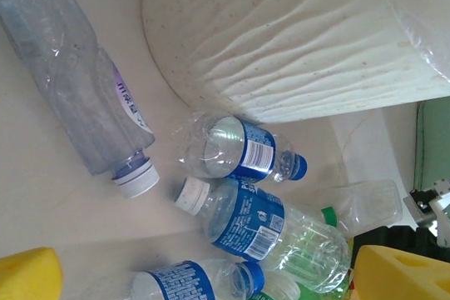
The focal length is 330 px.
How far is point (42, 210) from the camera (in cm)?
23.8
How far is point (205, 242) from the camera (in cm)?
31.3
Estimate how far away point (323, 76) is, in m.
0.207
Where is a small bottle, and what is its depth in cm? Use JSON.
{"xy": [224, 147], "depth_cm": 27.5}
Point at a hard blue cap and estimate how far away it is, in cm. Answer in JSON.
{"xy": [299, 169], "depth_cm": 35.3}
